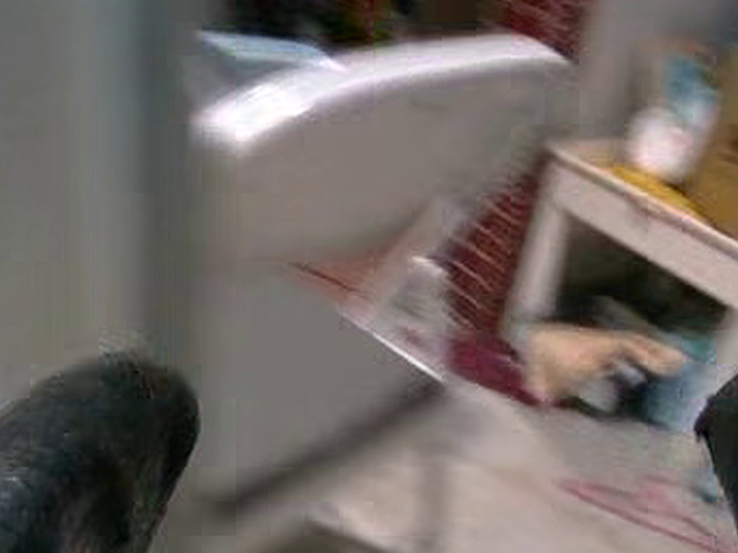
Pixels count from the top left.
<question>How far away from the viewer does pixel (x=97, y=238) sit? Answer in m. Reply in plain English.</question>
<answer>The depth is 0.334 m.</answer>
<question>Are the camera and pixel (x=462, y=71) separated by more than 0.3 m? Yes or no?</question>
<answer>Yes</answer>
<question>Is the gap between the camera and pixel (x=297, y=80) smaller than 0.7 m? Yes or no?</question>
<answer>Yes</answer>
